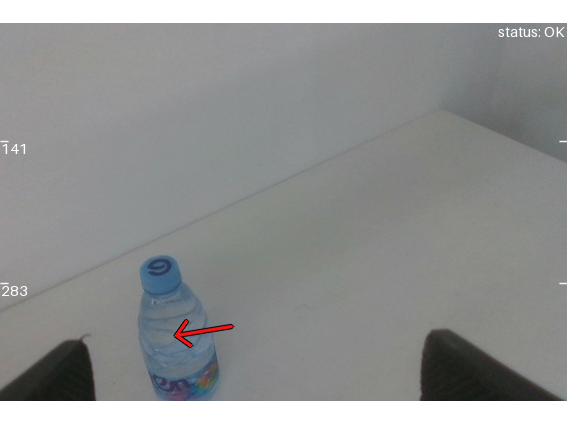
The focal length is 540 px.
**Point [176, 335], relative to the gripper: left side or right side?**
Left!

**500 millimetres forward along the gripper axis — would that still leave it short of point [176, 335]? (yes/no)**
no

